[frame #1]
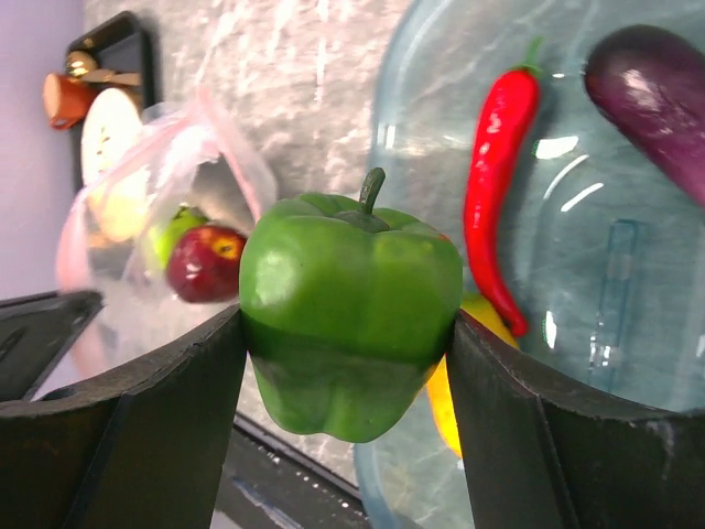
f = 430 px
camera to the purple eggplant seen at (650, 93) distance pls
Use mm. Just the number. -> 196
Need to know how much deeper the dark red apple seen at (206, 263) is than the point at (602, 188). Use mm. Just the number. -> 137
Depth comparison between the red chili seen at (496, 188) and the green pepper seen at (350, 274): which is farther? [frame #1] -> red chili
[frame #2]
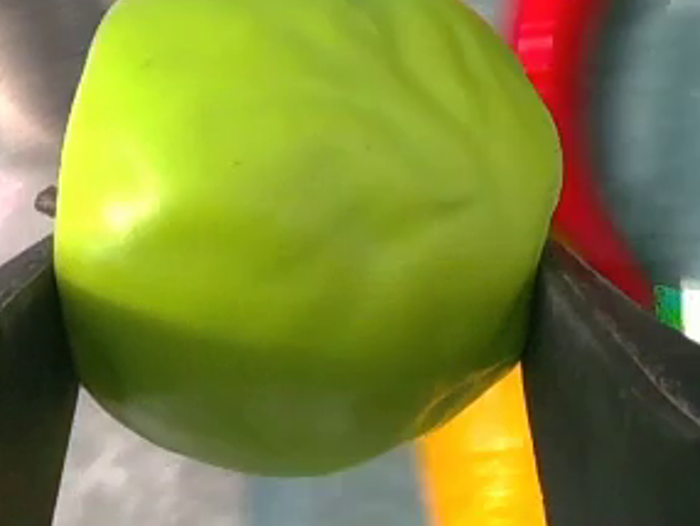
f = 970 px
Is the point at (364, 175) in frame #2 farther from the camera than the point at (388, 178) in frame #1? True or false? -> False.
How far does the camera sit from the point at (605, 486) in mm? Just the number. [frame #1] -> 54
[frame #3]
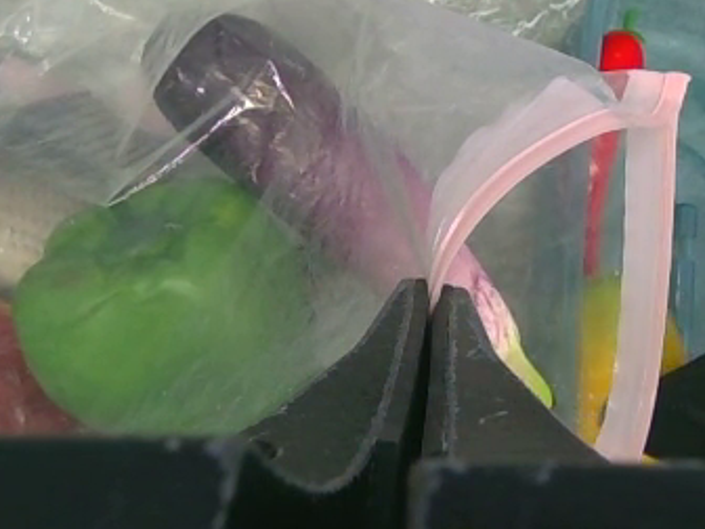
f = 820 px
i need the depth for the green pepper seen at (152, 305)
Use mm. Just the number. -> 260
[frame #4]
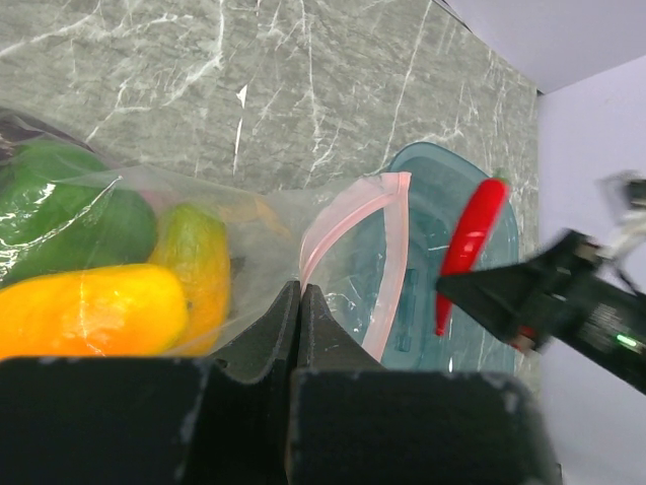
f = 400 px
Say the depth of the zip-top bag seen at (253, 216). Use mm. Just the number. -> 389
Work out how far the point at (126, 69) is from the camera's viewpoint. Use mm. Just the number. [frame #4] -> 340
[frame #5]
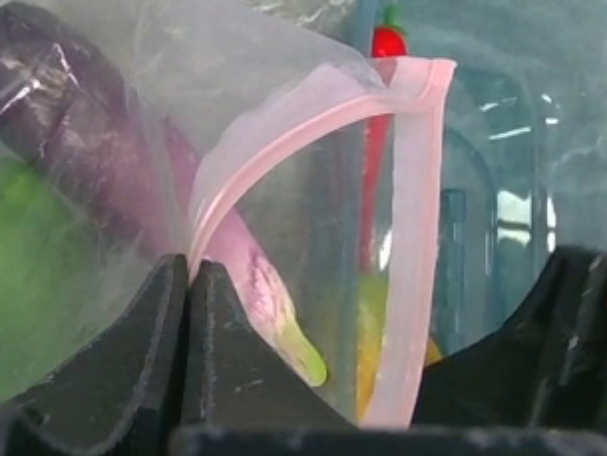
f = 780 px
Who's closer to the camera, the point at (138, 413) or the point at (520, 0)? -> point at (138, 413)
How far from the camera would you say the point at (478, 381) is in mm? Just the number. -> 328
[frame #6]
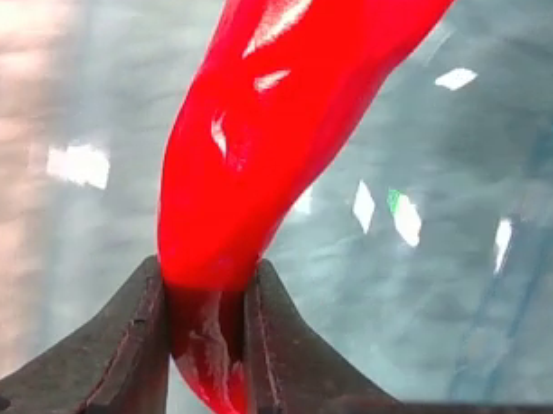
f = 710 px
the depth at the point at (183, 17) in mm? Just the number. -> 242
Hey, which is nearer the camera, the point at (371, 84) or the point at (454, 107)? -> point at (371, 84)
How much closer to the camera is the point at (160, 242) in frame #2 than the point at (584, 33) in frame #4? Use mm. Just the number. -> 546
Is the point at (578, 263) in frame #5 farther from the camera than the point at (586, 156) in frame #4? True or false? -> False.
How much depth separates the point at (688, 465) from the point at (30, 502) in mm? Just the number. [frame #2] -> 44
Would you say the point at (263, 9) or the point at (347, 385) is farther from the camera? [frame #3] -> point at (263, 9)
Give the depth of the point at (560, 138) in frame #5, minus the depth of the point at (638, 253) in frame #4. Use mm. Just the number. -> -95
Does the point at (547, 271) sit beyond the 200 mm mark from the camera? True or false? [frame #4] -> True.
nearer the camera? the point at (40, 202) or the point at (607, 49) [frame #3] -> point at (40, 202)
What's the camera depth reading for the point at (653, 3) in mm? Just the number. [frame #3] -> 463
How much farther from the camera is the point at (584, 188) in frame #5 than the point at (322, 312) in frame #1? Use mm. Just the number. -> 440
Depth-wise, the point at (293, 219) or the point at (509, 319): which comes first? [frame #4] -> point at (509, 319)
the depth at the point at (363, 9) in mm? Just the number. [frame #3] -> 370
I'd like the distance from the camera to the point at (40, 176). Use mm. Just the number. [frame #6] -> 276
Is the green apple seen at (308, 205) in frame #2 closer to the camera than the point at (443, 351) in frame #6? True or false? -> True.
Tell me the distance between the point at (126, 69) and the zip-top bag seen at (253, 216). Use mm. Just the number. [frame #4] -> 168
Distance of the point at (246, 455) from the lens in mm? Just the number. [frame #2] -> 134
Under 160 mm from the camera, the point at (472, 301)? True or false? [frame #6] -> False.
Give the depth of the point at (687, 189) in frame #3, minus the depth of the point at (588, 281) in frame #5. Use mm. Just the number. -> 161
